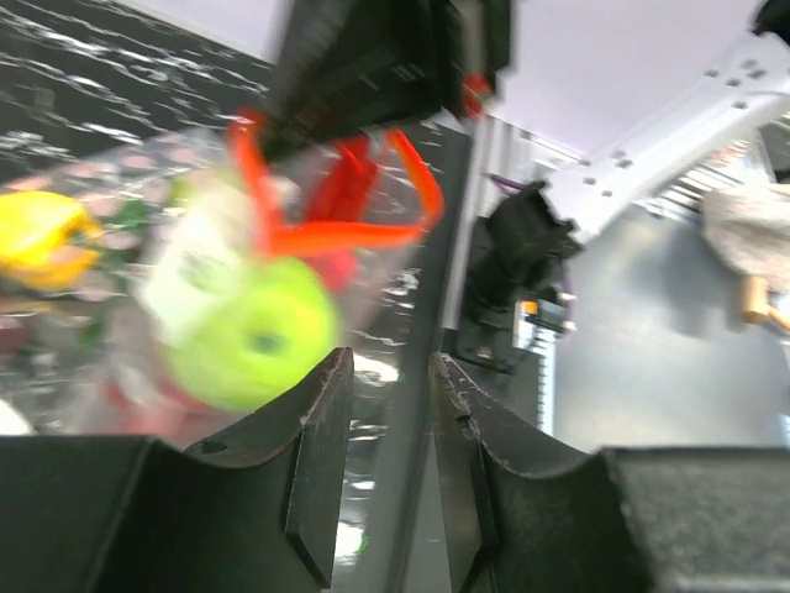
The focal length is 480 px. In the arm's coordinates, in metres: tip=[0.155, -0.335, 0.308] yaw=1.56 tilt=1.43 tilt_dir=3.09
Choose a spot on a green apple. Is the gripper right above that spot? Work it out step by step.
Green apple: at (259, 345)
Spot straight below the gripper: (290, 510)
Gap right in the image ≈ -0.040 m
Gap up in the image ≈ 0.028 m
Image right, in the arm's axes = (cos(yaw), sin(yaw)) = (cos(1.56), sin(1.56)) = (0.011, 1.000)
Image up, in the arm's axes = (-sin(yaw), cos(yaw)) = (-1.000, 0.011)
Move = gap right × image right + gap up × image up = -0.040 × (0.011, 1.000) + 0.028 × (-1.000, 0.011) = (-0.028, -0.040) m
New position = tip + move = (0.155, -0.335) + (-0.028, -0.040) = (0.127, -0.375) m
Length of the move = √((-0.028)² + (-0.040)²) = 0.049 m
Lined up (within 0.02 m)? 0.049 ≥ 0.02, so no
